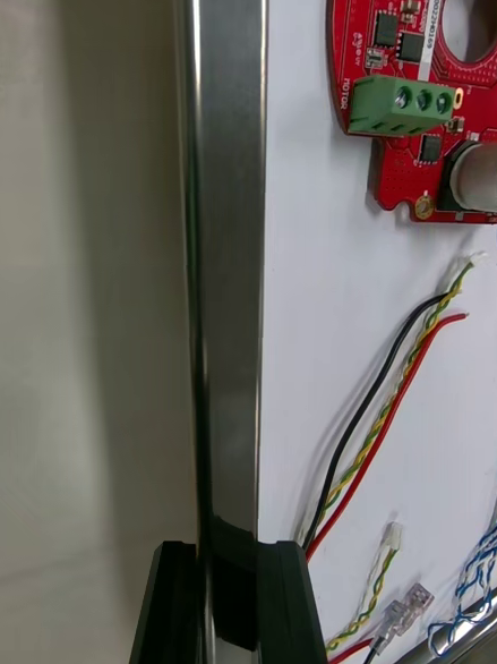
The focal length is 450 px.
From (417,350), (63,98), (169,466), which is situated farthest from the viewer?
(417,350)

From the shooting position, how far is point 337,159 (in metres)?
0.14

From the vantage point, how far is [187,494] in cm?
15.0

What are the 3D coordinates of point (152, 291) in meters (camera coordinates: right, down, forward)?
(-0.027, -0.011, 0.122)

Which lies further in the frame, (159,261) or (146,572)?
(146,572)

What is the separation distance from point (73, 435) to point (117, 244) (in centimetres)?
5.6

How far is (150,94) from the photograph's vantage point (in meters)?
0.11

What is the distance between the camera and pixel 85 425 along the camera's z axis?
0.416ft

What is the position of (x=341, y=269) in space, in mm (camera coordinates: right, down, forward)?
(31, -21, 153)

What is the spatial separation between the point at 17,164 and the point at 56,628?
0.14 meters

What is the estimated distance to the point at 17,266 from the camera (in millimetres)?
106

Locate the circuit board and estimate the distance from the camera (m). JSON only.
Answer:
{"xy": [422, 90], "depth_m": 0.125}

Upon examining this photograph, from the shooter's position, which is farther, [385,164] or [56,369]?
[385,164]

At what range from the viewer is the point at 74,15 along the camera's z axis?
9.5cm

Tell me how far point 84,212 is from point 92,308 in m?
0.03

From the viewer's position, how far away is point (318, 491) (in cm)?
19.5

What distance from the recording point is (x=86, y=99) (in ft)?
0.33

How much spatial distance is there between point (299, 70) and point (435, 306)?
0.348 feet
